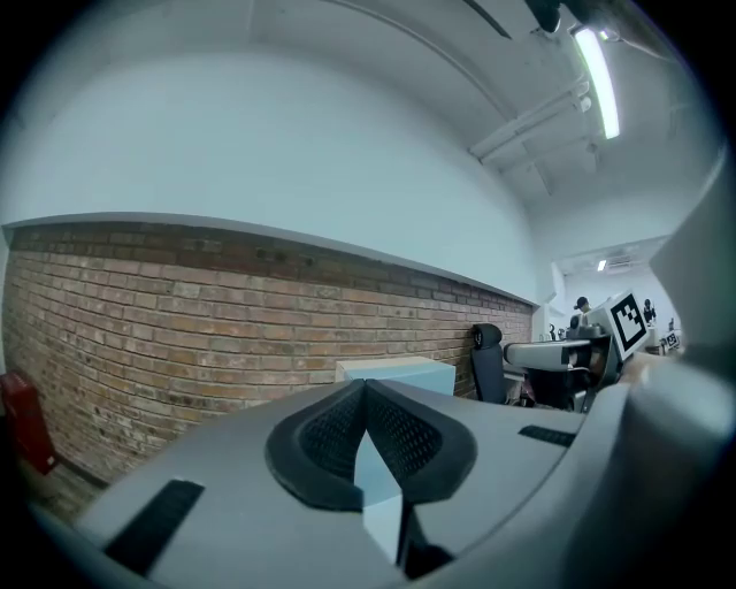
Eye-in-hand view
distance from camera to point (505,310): 145 cm
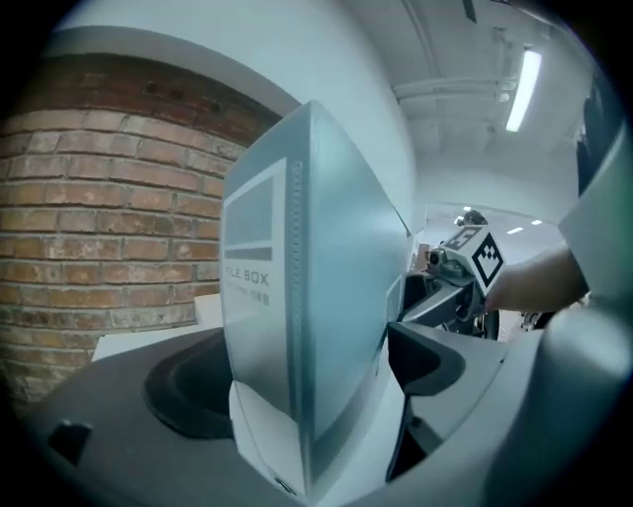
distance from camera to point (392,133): 97 cm
